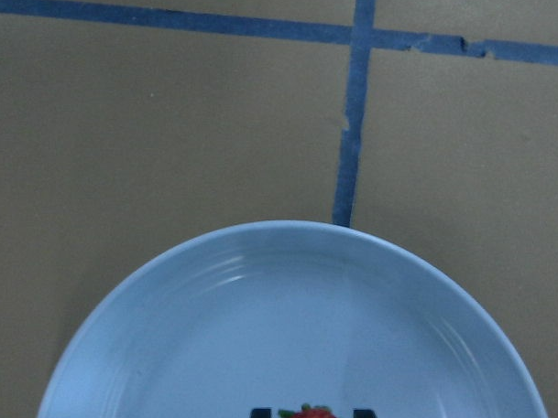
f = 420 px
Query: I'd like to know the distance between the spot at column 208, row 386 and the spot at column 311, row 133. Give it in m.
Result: roughly 0.121 metres
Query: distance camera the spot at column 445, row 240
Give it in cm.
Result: The camera is 18.8 centimetres from the spot at column 445, row 240.
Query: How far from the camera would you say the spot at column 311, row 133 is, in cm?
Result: Somewhere near 19.6 centimetres.
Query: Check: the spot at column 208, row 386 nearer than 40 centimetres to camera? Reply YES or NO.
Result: YES.
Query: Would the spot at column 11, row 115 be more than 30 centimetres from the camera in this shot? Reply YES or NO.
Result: NO.
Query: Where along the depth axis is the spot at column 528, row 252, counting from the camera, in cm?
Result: That's 18.6 centimetres.
